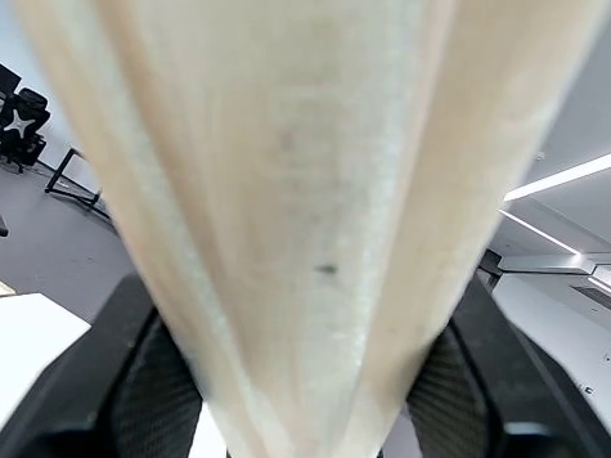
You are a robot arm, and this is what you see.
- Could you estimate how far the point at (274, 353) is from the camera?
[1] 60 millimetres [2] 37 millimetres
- [1]
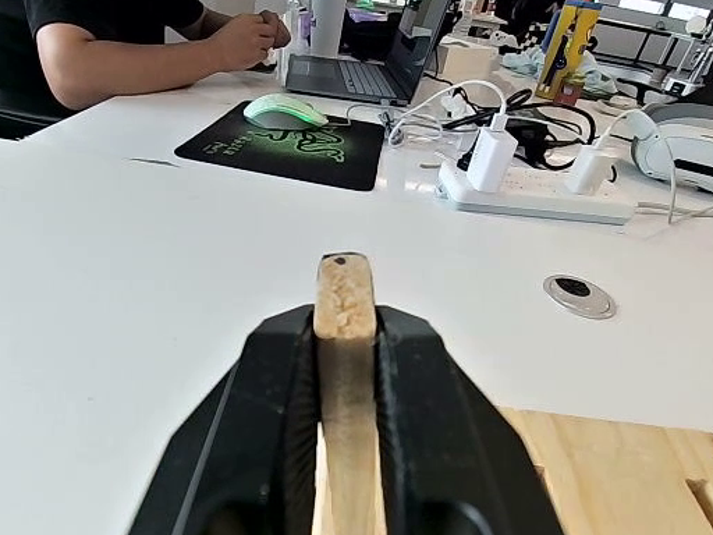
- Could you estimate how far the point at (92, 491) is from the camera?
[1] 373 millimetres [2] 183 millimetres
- [2]
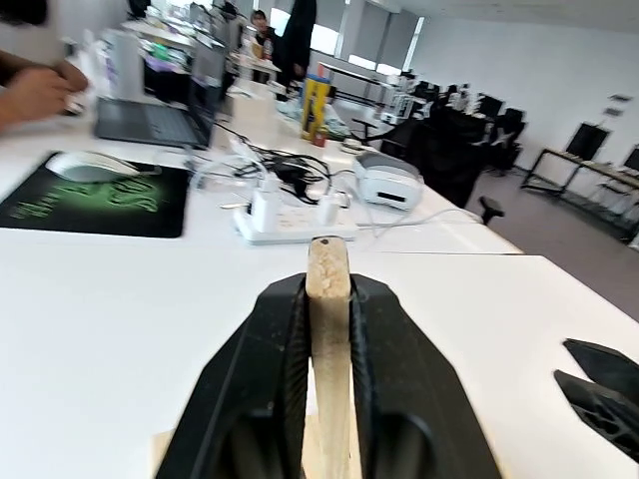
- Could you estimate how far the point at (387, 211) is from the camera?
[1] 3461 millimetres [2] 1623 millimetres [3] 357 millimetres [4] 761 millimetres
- [4]
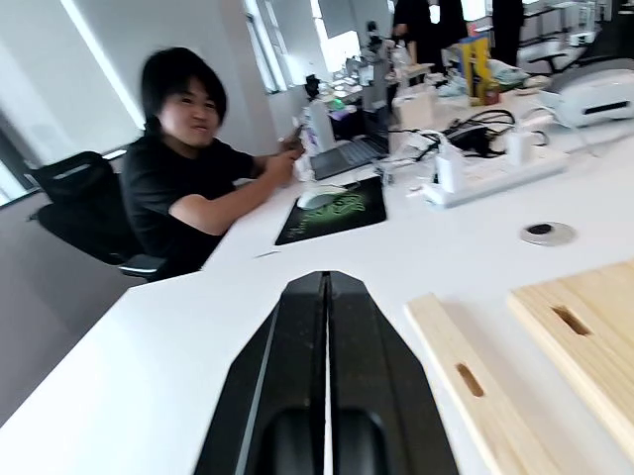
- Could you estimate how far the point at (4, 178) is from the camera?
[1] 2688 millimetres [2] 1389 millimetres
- [2]
